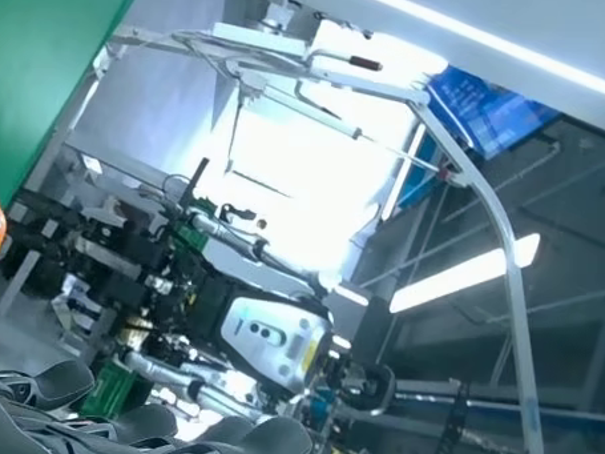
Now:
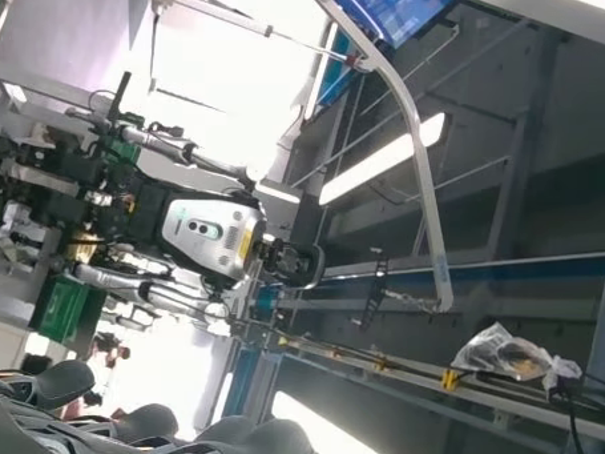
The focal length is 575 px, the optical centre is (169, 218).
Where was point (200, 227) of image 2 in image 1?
[262, 330]
